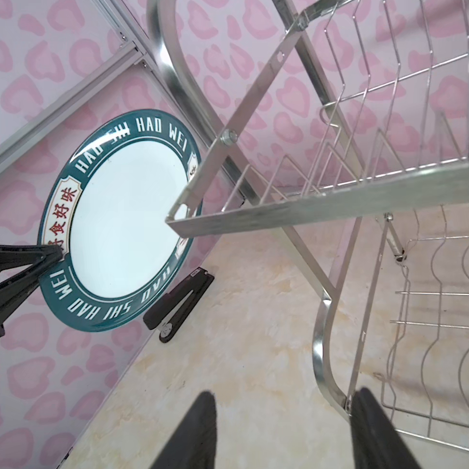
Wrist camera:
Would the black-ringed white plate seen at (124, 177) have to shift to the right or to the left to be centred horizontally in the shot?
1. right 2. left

1.

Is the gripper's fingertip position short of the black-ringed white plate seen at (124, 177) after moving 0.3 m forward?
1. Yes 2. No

2.

